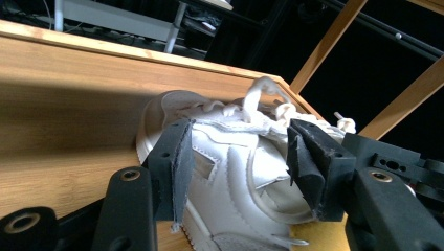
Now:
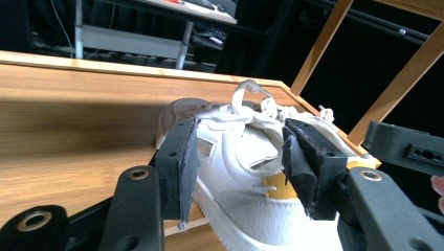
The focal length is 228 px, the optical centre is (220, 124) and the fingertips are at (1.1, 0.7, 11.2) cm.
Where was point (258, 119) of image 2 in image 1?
[274, 131]
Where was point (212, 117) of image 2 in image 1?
[213, 123]
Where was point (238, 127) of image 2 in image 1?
[249, 142]
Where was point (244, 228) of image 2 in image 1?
out of view
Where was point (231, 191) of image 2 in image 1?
[237, 234]
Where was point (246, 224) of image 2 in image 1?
out of view
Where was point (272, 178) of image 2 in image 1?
[302, 227]
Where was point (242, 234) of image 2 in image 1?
out of view
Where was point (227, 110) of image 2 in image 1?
[234, 115]
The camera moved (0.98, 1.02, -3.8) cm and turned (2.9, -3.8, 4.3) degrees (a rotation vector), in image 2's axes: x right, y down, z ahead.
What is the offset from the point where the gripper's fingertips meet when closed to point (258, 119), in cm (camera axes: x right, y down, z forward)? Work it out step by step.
Match in image 1: (274, 131)
Lens distortion: small
Corrected for the turn = (274, 131) rotated by (-2.9, 3.8, -4.3) degrees = (291, 138)
Shift in x = 291 - 258 = 33 px
Pixels from centre = 291 - 220 = 71 px
Depth = (focal length * move right - pixels from centre * move ahead) / shift = (228 * 0.98 - 71 * (-3.8)) / 33 = (223.44 - (-269.8)) / 33 = 493.24 / 33 = 14.9 cm
Right of the camera = (x - centre x) * depth / focal length = (258 - 220) * 14.9 / 228 = 2.5 cm
Down from the camera = (y - centre y) * depth / focal length = (119 - 124) * 14.9 / 228 = -0.3 cm
From the fingertips = (right, down, depth) - fingertips = (2.5, -0.3, 14.9) - (1.1, 0.7, 11.2) = (1.4, -1.0, 3.7) cm
Between the fingers? no
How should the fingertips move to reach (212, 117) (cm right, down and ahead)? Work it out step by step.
Match in image 1: (213, 123)
Lens distortion: small
Corrected for the turn = (213, 123) rotated by (-2.9, 3.8, -4.3) degrees = (228, 135)
Shift in y = 135 - 117 = 18 px
Pixels from centre = 135 - 124 = 11 px
Depth = (focal length * move down - pixels from centre * move ahead) / shift = (228 * 1.02 - 11 * (-3.8)) / 18 = (232.56 - (-41.8)) / 18 = 274.36 / 18 = 15.2 cm
Right of the camera = (x - centre x) * depth / focal length = (212 - 220) * 15.2 / 228 = -0.5 cm
Down from the camera = (y - centre y) * depth / focal length = (117 - 124) * 15.2 / 228 = -0.5 cm
From the fingertips = (right, down, depth) - fingertips = (-0.5, -0.5, 15.2) - (1.1, 0.7, 11.2) = (-1.6, -1.2, 4.0) cm
Between the fingers? no
